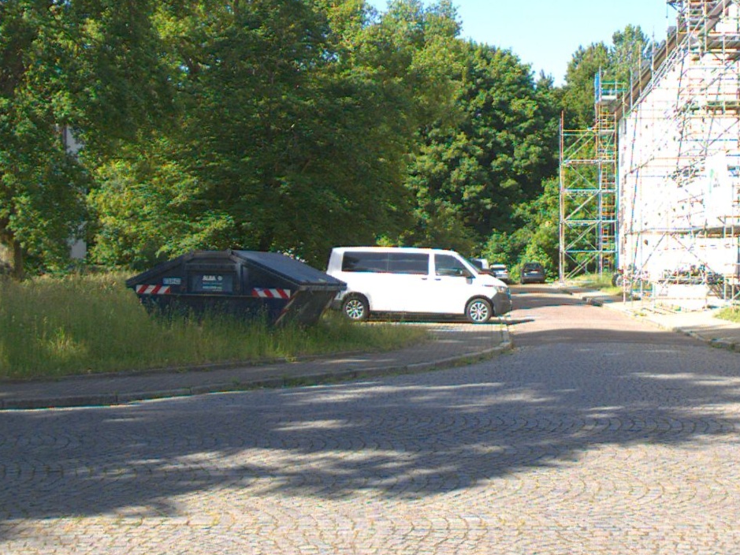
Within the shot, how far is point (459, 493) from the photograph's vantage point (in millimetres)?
8409

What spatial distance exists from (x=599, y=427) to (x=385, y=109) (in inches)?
1648

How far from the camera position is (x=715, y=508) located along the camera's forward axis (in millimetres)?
7877

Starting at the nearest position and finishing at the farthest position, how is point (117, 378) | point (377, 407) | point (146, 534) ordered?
point (146, 534), point (377, 407), point (117, 378)

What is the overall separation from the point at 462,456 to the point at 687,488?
81.2 inches

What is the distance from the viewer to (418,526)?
23.9ft

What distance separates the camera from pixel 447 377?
17.6 meters

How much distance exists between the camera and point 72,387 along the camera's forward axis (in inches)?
675

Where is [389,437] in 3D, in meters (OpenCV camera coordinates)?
(0.17, 1.31, 10.95)

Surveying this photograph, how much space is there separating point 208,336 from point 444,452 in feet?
36.3

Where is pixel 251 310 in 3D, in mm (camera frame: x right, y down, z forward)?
(-1995, 522, 21495)

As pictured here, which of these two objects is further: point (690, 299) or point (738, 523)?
point (690, 299)

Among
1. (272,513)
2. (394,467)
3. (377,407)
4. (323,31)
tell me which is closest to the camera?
(272,513)

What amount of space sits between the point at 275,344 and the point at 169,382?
3.44 metres

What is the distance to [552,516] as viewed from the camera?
7.67 meters

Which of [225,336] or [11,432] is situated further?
[225,336]

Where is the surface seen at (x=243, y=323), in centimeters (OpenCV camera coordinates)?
(-211, 74, 2149)

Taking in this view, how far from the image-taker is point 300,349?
2091 centimetres

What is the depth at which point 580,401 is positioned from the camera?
13861 mm

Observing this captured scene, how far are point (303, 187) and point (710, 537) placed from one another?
42807 millimetres

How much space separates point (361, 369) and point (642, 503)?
11.3 meters

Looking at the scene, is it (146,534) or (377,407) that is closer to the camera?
(146,534)

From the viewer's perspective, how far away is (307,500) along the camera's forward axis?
8.26m
